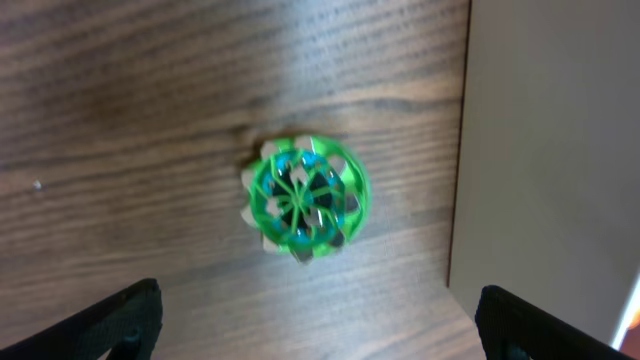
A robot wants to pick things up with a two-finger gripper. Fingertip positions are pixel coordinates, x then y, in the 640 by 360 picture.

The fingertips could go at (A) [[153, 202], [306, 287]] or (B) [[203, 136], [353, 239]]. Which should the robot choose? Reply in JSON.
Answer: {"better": "B", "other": "misses"}

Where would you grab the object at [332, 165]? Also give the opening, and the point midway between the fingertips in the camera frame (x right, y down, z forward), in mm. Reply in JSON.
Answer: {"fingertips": [[216, 205], [375, 158]], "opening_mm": 75, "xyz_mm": [-11, 0, 147]}

